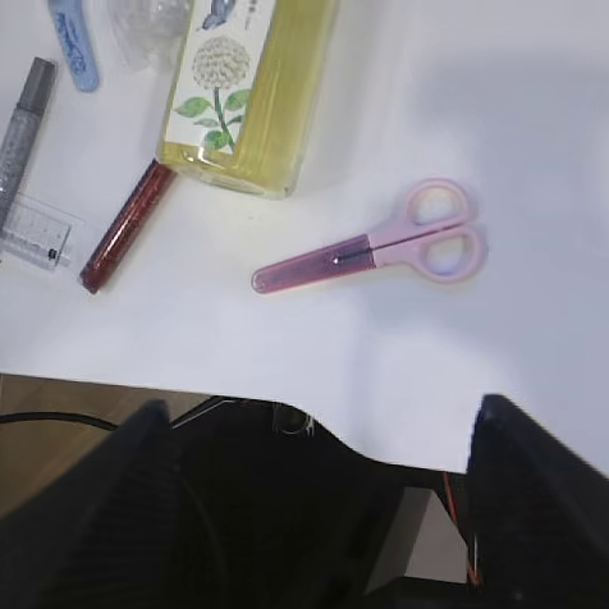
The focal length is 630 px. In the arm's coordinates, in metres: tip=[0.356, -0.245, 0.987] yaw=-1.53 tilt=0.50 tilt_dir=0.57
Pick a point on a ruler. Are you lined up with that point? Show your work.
Ruler: pixel (1, 211)
Spot straight below the gripper: (420, 331)
Gap right in the picture ~ -0.254 m
Gap up in the picture ~ 0.069 m
Picture right, in the arm's axes = (cos(yaw), sin(yaw)) = (cos(-1.53), sin(-1.53)) = (0.041, -0.999)
Picture up, in the arm's axes = (-sin(yaw), cos(yaw)) = (0.999, 0.041)
Move = gap right * picture right + gap up * picture up = -0.254 * (0.041, -0.999) + 0.069 * (0.999, 0.041) = (0.059, 0.257) m
New position = tip + move = (0.356, -0.245) + (0.059, 0.257) = (0.415, 0.012) m
Length of the move = sqrt(0.059**2 + 0.257**2) = 0.264 m
Lined up (within 0.02 m)? 0.264 >= 0.02, so no
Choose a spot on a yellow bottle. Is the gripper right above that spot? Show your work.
Yellow bottle: pixel (246, 90)
Spot straight below the gripper: (420, 331)
Gap right in the picture ~ -0.074 m
Gap up in the picture ~ 0.114 m
Picture right, in the arm's axes = (cos(yaw), sin(yaw)) = (cos(-1.53), sin(-1.53)) = (0.041, -0.999)
Picture up, in the arm's axes = (-sin(yaw), cos(yaw)) = (0.999, 0.041)
Move = gap right * picture right + gap up * picture up = -0.074 * (0.041, -0.999) + 0.114 * (0.999, 0.041) = (0.111, 0.079) m
New position = tip + move = (0.356, -0.245) + (0.111, 0.079) = (0.467, -0.166) m
Length of the move = sqrt(0.111**2 + 0.079**2) = 0.136 m
Lined up (within 0.02 m)? 0.136 >= 0.02, so no
